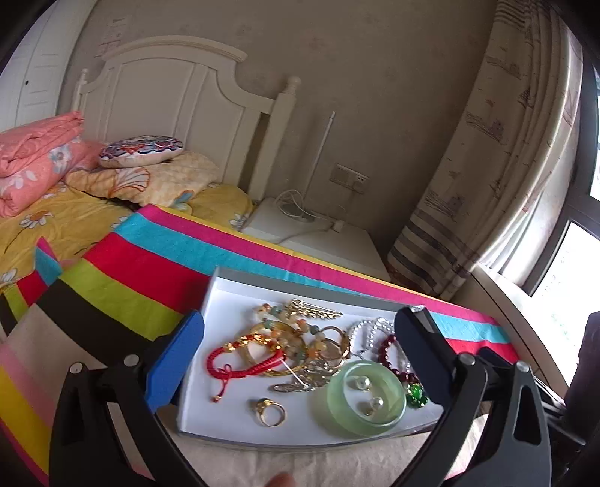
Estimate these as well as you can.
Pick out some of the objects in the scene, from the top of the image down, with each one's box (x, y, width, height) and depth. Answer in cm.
- colorful round pillow: [99, 136, 84, 32]; 62.8 cm
- white nightstand: [242, 198, 148, 84]; 85.2 cm
- white box: [177, 268, 266, 183]; 23.2 cm
- gold hair clip: [285, 299, 58, 21]; 24.9 cm
- white pearl bracelet: [348, 317, 46, 41]; 27.1 cm
- gold ring: [240, 321, 68, 56]; 17.8 cm
- red braided bracelet: [206, 333, 80, 69]; 15.5 cm
- dark red bead bracelet: [378, 334, 41, 50]; 19.8 cm
- green jade bangle: [327, 360, 79, 76]; 18.4 cm
- pearl earring: [354, 376, 17, 15]; 19.0 cm
- green gemstone pendant: [406, 383, 23, 25]; 18.1 cm
- pearl earring: [365, 396, 19, 20]; 17.3 cm
- gold ring: [255, 398, 32, 29]; 14.2 cm

